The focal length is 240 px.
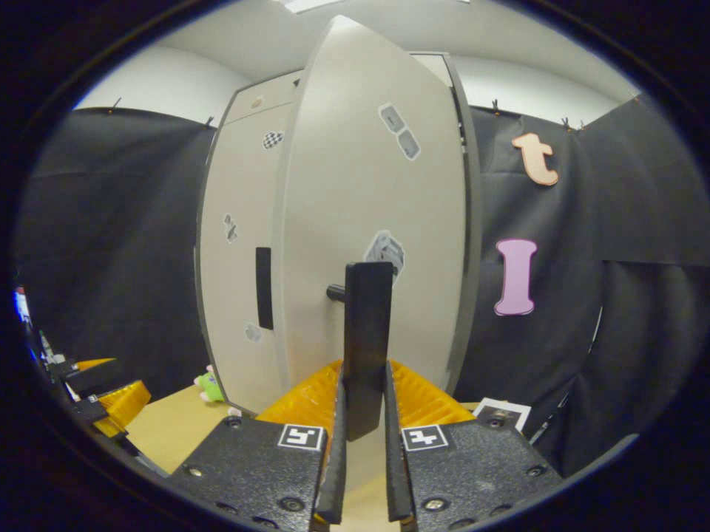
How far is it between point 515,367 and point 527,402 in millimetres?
285

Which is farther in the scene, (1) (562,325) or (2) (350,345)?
(1) (562,325)

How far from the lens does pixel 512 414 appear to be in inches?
18.38

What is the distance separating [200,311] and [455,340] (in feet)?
1.731

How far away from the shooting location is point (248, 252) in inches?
15.53

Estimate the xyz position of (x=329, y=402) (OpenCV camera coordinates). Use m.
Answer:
(-0.012, 0.069, 0.089)

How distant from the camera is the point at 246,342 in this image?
0.420 m

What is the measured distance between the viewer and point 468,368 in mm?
807

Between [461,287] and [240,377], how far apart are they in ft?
1.660

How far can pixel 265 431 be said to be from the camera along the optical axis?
0.057m

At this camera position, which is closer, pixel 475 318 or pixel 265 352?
pixel 265 352

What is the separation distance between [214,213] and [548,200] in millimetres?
1093

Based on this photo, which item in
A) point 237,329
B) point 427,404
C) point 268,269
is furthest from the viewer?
point 237,329

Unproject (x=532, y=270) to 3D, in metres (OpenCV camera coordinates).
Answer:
(0.671, 0.013, 0.715)

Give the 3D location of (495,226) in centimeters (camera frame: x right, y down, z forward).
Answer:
(51.5, -16.9, 75.6)

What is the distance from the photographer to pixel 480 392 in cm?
79.3

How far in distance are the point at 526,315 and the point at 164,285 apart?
5.258ft

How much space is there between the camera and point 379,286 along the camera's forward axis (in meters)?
0.118

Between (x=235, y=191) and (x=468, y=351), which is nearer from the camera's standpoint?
(x=235, y=191)

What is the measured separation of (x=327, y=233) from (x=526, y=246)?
2.824 ft

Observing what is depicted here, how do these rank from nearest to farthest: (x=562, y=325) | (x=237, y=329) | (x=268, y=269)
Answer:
(x=268, y=269), (x=237, y=329), (x=562, y=325)

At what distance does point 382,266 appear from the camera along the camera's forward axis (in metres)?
0.118

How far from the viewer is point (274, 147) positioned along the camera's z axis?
1.208 ft
